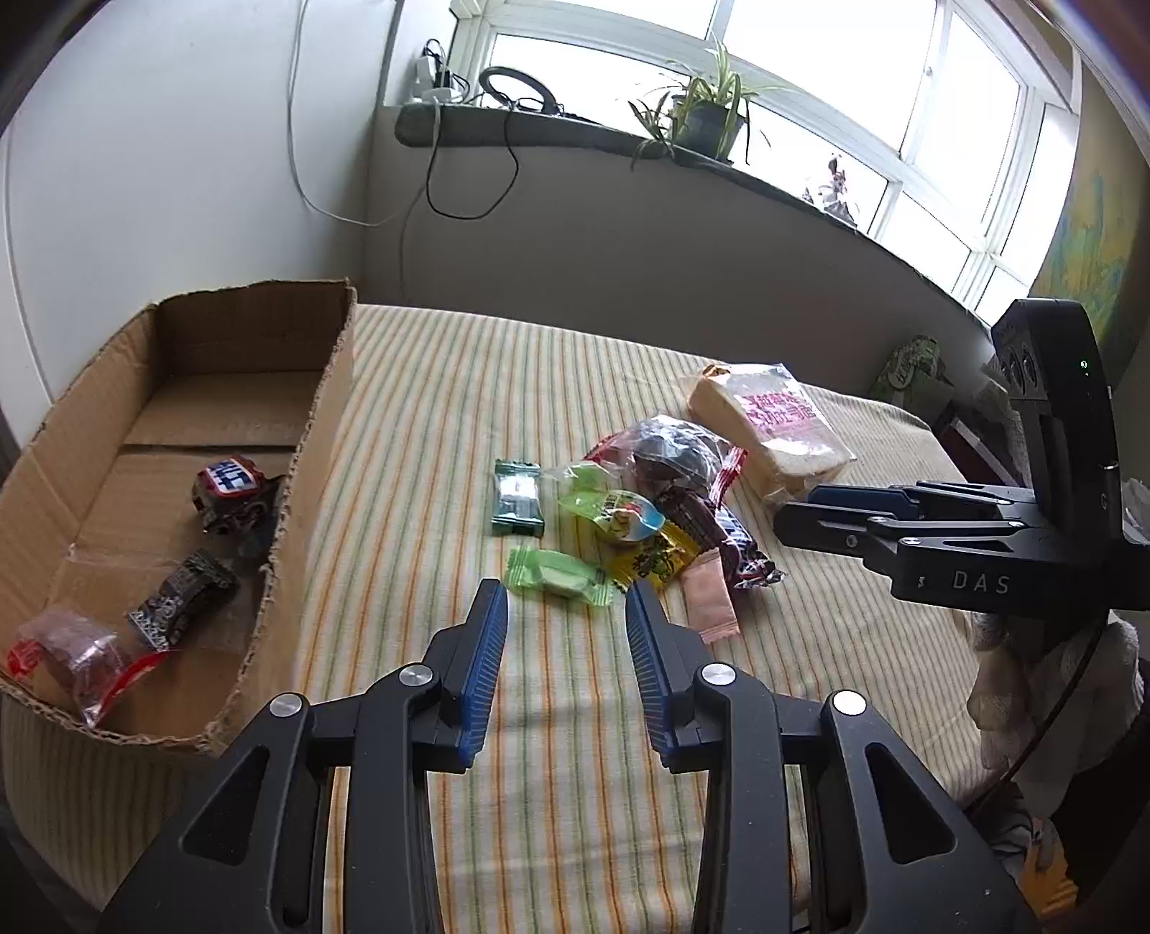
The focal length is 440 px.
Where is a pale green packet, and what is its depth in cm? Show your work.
Pixel: (532, 569)
Edge pixels: (507, 564), (613, 586)
Span in pixels = √((613 - 507)² + (586 - 564)²) = 108 px
Physical span ≈ 4.7 cm
Depth = focal length · physical span / span in pixels = 440 · 4.7 / 108 = 19.1 cm
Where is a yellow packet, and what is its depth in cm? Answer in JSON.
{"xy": [660, 556], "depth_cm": 19.9}
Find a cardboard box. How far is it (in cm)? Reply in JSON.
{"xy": [205, 377], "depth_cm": 21.9}
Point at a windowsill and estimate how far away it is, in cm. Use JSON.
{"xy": [465, 124], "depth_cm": 49.0}
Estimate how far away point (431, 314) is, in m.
0.330
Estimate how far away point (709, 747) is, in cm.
6.3
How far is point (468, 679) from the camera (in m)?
0.077
